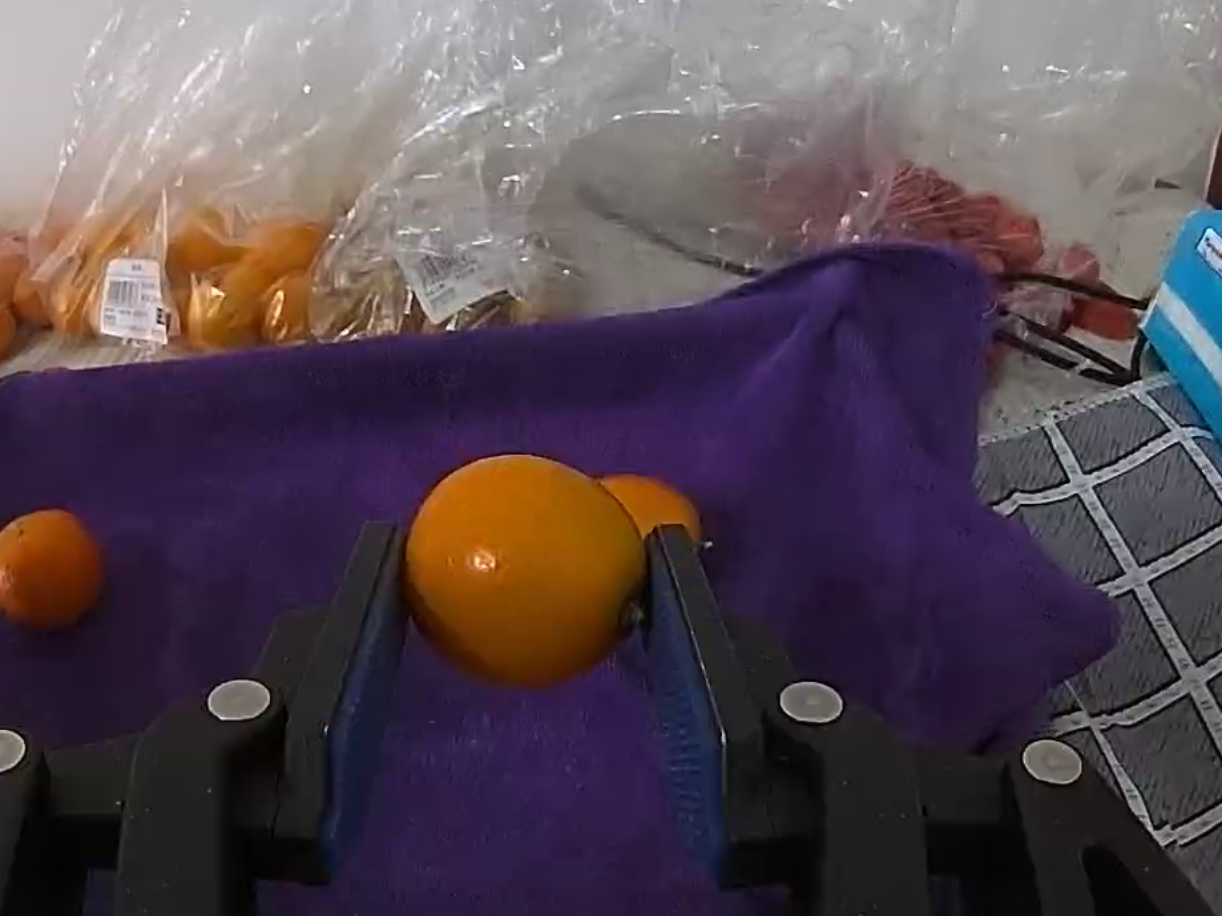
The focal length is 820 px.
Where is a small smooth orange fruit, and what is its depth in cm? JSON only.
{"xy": [520, 559], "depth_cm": 10.0}
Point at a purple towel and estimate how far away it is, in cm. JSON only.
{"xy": [520, 907], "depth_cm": 14.9}
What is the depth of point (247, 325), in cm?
33.6
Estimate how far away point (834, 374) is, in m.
0.241
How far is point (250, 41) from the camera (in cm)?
33.0
